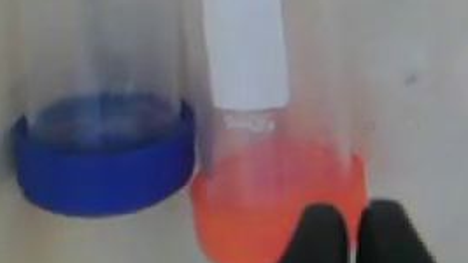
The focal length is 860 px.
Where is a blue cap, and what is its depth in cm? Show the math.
Position in the image: (109, 153)
Endpoints: (14, 156), (193, 156)
Size in the image = 193 - 14 = 179 px
Actual size: about 3.4 cm
Distance = focal length * actual size / size in the image = 860 * 3.4 / 179 = 16.3 cm
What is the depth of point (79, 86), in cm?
17.9
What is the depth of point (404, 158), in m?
0.184
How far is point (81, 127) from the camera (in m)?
0.170
